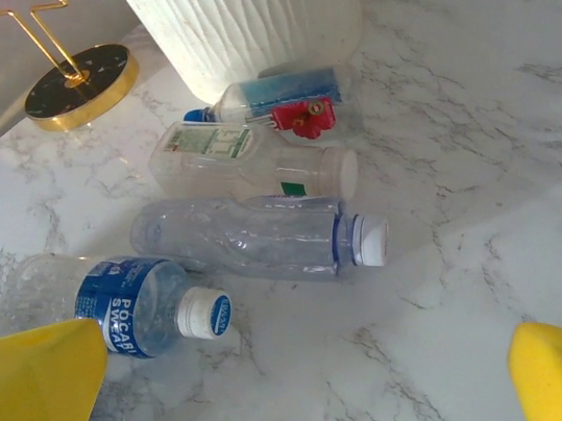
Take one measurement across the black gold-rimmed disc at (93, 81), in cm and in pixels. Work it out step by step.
Actual size ≈ 14.4 cm
Endpoints: (32, 119), (132, 57)
Apparent size = √((132 − 32)² + (119 − 57)²) = 118 px
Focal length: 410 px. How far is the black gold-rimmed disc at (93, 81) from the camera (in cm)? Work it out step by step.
Depth = focal length × actual size ÷ apparent size = 410 × 14.4 ÷ 118 = 50.0 cm
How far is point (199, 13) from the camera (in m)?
0.34
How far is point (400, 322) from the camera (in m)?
0.25
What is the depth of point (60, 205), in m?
0.41
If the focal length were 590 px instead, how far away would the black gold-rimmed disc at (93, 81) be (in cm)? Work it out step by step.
Depth = focal length × actual size ÷ apparent size = 590 × 14.4 ÷ 118 = 72.0 cm
